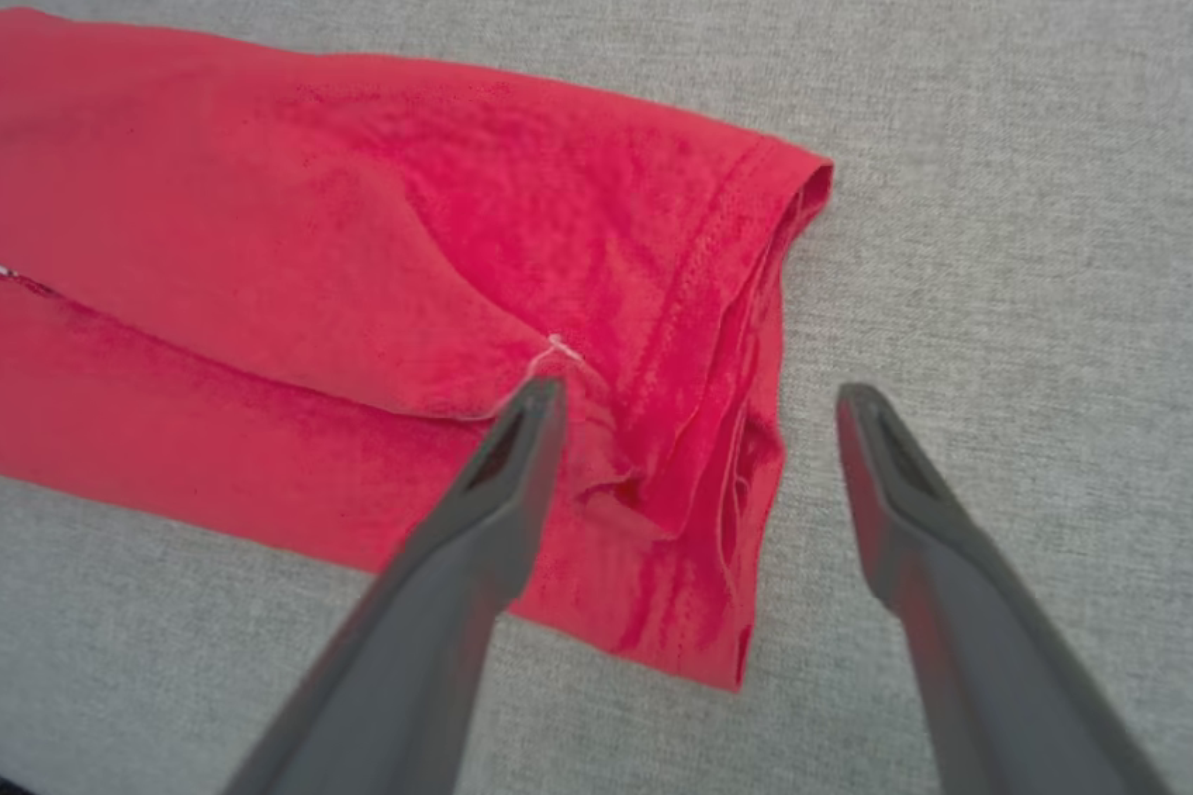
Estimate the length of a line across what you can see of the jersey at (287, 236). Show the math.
Actual size: about 13.4 cm
Endpoints: (212, 530), (334, 54)
Size in pixels = sqrt((334 - 212)^2 + (530 - 54)^2) = 491 px
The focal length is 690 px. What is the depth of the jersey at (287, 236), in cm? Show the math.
Depth = focal length * actual size / size in pixels = 690 * 13.4 / 491 = 18.8 cm
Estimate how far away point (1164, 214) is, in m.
0.16
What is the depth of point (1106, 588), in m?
0.14
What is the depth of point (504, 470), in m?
0.09
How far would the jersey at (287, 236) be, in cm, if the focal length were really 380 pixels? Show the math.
Depth = focal length * actual size / size in pixels = 380 * 13.4 / 491 = 10.4 cm
